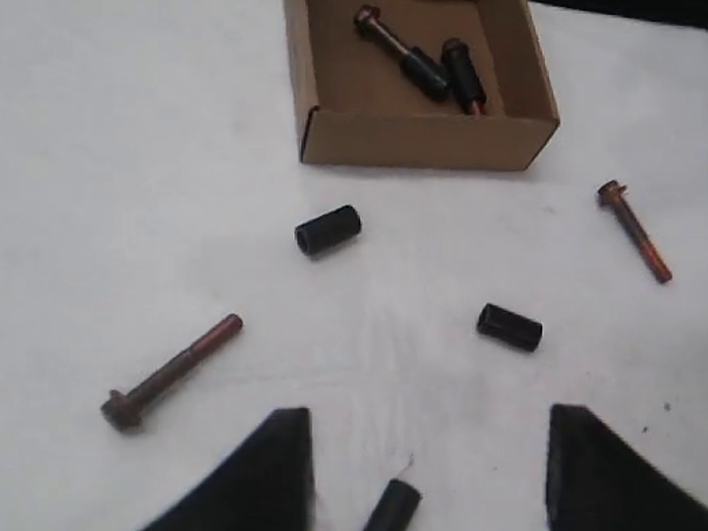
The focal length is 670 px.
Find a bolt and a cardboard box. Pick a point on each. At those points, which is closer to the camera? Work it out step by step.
Bolt: pixel (610, 196), depth ≈ 43.7 cm
Cardboard box: pixel (360, 114), depth ≈ 36.0 cm
Comparison: 36.0 < 43.7
Closer: cardboard box
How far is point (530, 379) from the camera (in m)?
0.376
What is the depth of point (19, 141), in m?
0.353
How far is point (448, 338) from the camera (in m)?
0.372
